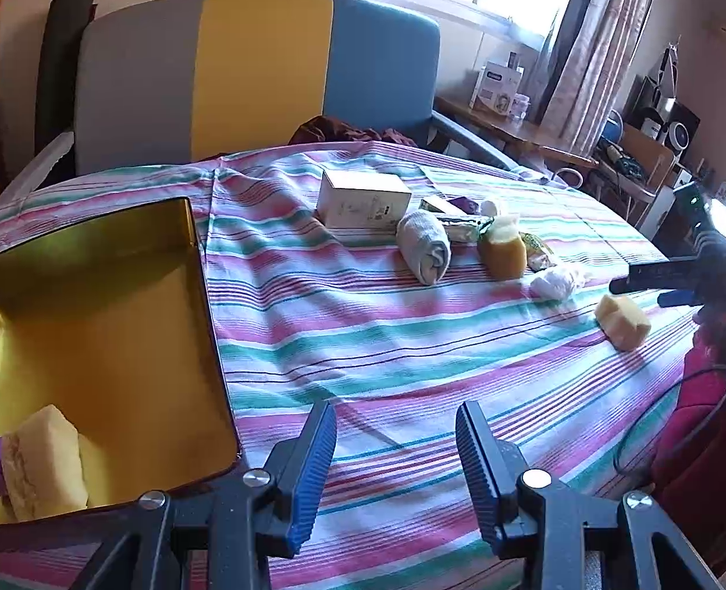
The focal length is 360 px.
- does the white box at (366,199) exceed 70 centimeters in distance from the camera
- no
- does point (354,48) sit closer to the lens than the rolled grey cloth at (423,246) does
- no
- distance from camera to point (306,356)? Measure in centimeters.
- About 26.1 centimeters.
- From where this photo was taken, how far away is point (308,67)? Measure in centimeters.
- Depth: 86.8 centimeters.
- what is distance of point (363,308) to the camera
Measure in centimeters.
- Maybe 30.6 centimeters.
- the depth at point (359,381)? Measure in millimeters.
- Somewhere near 249 millimeters.
